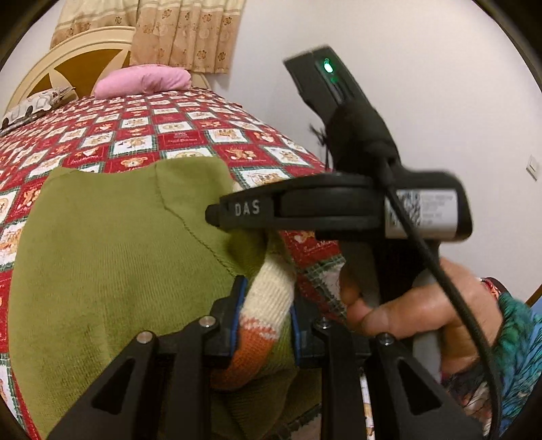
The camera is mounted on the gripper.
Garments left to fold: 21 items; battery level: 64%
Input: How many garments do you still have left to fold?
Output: 21 items
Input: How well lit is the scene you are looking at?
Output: The scene is brightly and evenly lit.
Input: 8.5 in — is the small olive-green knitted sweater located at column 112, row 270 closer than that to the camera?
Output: yes
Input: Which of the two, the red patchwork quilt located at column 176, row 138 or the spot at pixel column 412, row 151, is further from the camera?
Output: the spot at pixel column 412, row 151
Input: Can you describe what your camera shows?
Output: A hand holds a black gripper device over an olive-green piece of fabric on a bed with a red patterned quilt, with a pink pillow and a curtain behind.
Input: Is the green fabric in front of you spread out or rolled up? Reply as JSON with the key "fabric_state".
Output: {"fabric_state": "spread out"}
